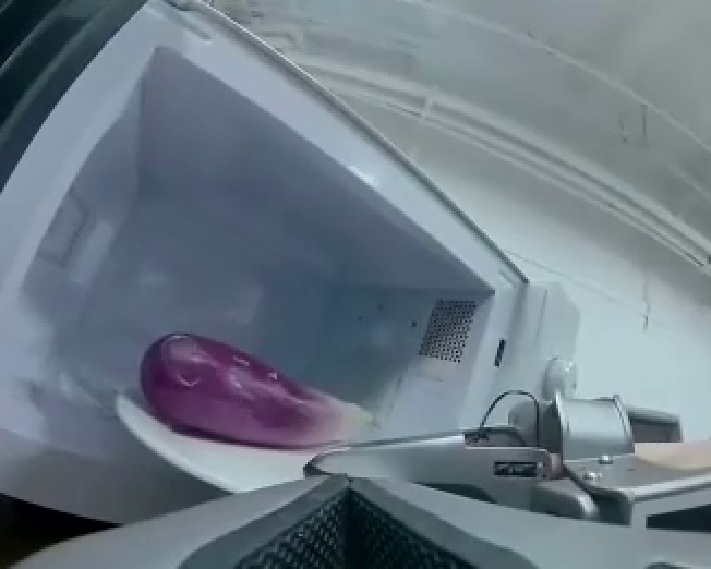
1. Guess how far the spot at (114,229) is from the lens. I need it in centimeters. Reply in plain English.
It's about 29.5cm away.
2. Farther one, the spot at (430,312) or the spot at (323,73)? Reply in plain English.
I think the spot at (323,73).
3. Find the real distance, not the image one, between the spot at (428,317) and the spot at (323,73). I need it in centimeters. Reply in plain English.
roughly 256.0cm
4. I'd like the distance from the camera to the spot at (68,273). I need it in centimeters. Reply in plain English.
Around 24.6cm.
